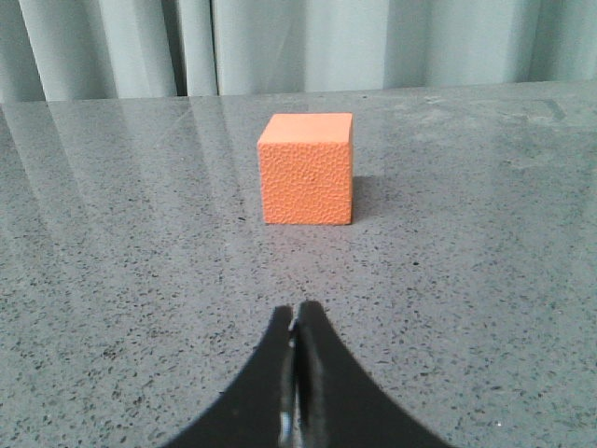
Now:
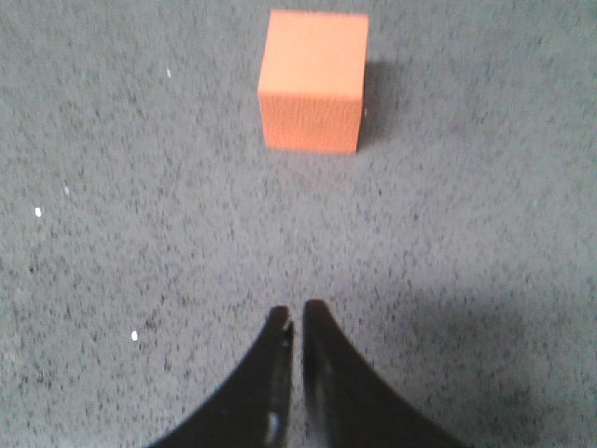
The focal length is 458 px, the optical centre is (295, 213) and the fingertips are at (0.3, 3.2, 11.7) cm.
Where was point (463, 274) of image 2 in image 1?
[477, 304]
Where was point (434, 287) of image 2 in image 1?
[445, 315]
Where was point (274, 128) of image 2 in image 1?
[271, 191]
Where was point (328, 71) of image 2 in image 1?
[318, 132]
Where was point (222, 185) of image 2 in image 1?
[217, 247]
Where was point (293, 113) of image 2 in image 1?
[288, 167]
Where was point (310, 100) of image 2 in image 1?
[303, 149]
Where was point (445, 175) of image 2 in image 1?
[441, 235]
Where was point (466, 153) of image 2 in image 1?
[459, 221]
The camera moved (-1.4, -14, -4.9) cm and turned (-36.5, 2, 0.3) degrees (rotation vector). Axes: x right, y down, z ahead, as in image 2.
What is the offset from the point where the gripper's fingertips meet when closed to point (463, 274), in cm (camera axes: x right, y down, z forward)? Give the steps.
In image 1: (477, 304)
Lens distortion: small
Without the rotation = (477, 304) rotated by (36.5, -2, -0.3) degrees = (472, -3)
Parallax in y = -3 − 274 = -277 px
Pixels from centre = -3 − 213 = -216 px
Depth = (focal length × move down − pixels from centre × move ahead) ÷ parallax = (458 × (-14) − (-216) × (-4.9)) ÷ (-277) = (-6412 − 1058.4) ÷ (-277) = -7470.4 ÷ (-277) = 27.0 cm
Right of the camera = (x − centre x) × depth ÷ focal length = (463 − 295) × 27.0 ÷ 458 = 9.9 cm
Down from the camera = (y − centre y) × depth ÷ focal length = (274 − 213) × 27.0 ÷ 458 = 3.6 cm
From the fingertips = (right, down, depth) − fingertips = (9.9, 3.6, 27.0) − (0.3, 3.2, 11.7) = (9.6, 0.4, 15.3) cm
Between the fingers? no
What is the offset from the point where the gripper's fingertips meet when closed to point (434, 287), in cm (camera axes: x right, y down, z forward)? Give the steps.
In image 1: (445, 315)
Lens distortion: small
Without the rotation = (445, 315) rotated by (36.5, -2, -0.3) degrees = (436, 9)
Parallax in y = 9 − 287 = -278 px
Pixels from centre = 9 − 213 = -204 px
Depth = (focal length × move down − pixels from centre × move ahead) ÷ parallax = (458 × (-14) − (-204) × (-4.9)) ÷ (-278) = (-6412 − 999.6) ÷ (-278) = -7411.6 ÷ (-278) = 26.7 cm
Right of the camera = (x − centre x) × depth ÷ focal length = (434 − 295) × 26.7 ÷ 458 = 8.1 cm
Down from the camera = (y − centre y) × depth ÷ focal length = (287 − 213) × 26.7 ÷ 458 = 4.3 cm
From the fingertips = (right, down, depth) − fingertips = (8.1, 4.3, 26.7) − (0.3, 3.2, 11.7) = (7.8, 1.1, 15.0) cm
Between the fingers? no
